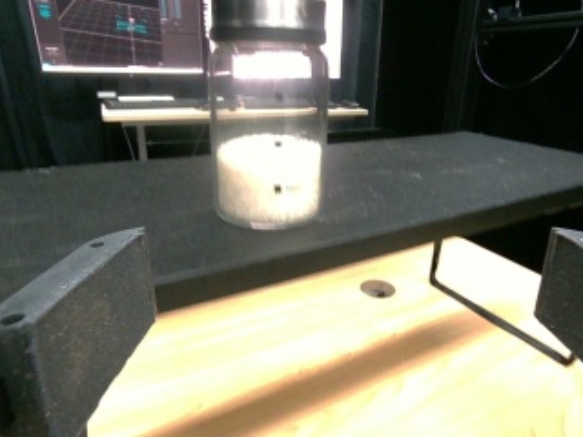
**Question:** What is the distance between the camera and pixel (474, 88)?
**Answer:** Approximately 136.0 centimeters.

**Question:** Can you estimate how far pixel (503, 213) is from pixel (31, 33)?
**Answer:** Approximately 187.3 centimeters.

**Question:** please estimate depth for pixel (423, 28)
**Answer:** Approximately 130.1 centimeters.

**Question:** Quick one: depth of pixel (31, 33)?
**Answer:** Approximately 154.6 centimeters.

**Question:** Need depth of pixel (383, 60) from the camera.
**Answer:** Approximately 129.3 centimeters.

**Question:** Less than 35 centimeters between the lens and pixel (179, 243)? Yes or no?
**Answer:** Yes.

